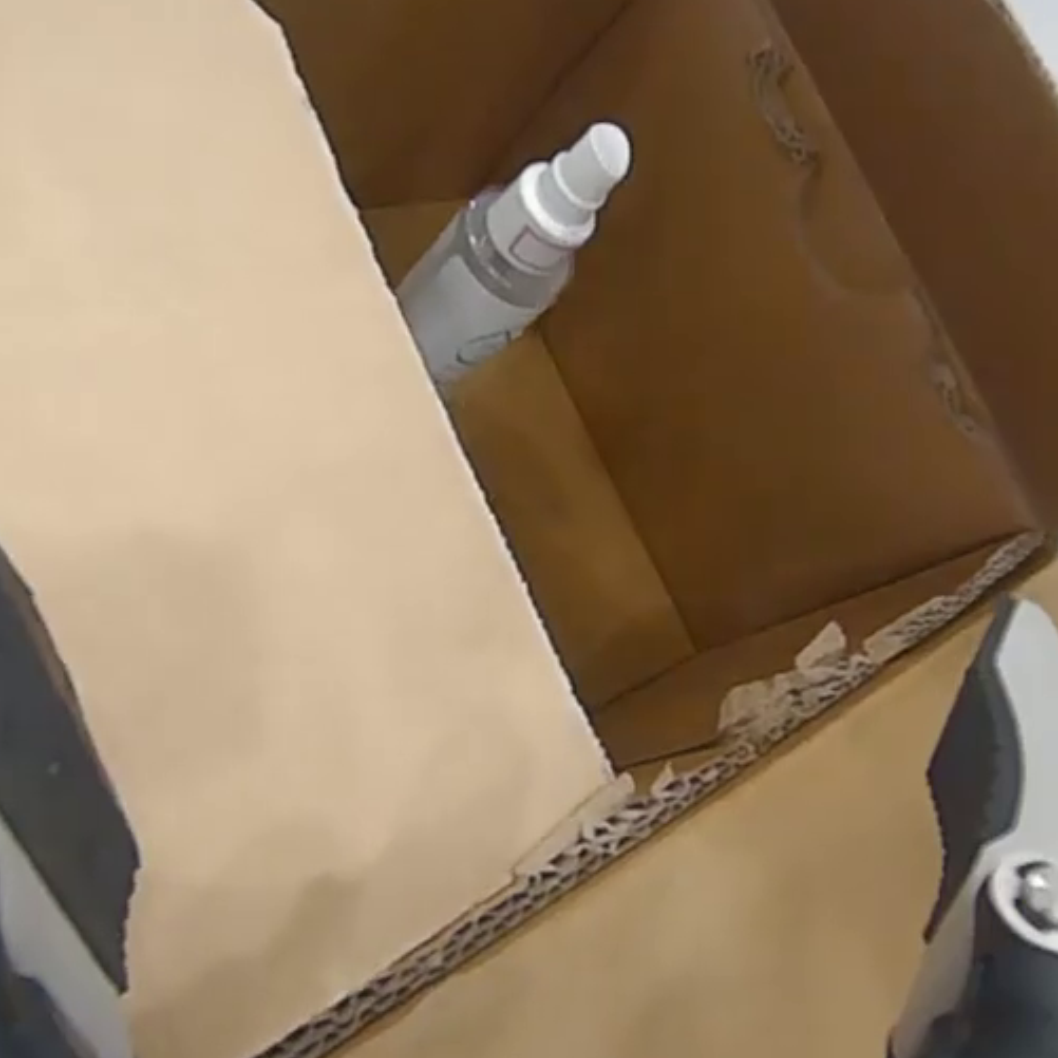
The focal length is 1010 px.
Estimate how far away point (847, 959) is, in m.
0.195
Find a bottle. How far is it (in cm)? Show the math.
Location: (512, 237)
Opposite edges: (473, 198), (560, 293)
Size in pixels = √((560 − 473)² + (293 − 198)²) = 129 px
Physical size ≈ 3.7 cm
Depth = focal length × physical size ÷ size in pixels = 1010 × 3.7 ÷ 129 = 29.0 cm
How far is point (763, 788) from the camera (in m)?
0.200
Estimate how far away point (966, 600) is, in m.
0.270
